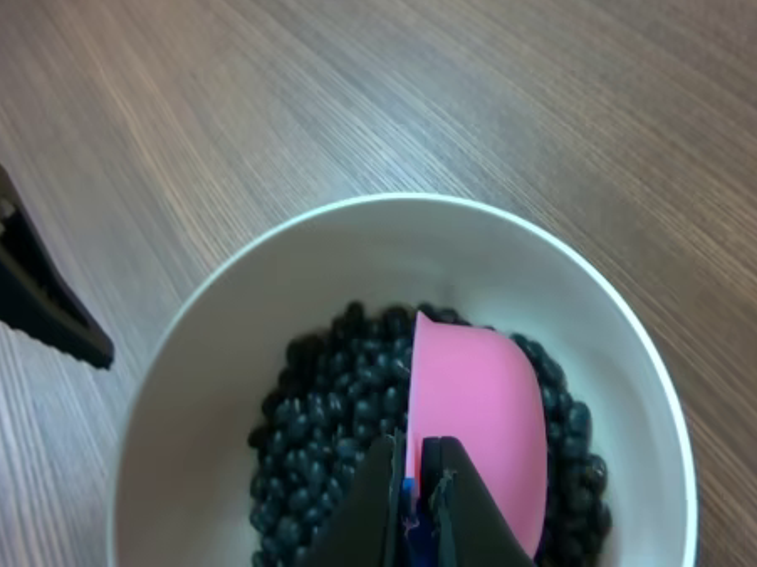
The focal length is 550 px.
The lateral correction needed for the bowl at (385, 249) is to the left.
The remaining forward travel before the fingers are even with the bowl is 11.6 cm.
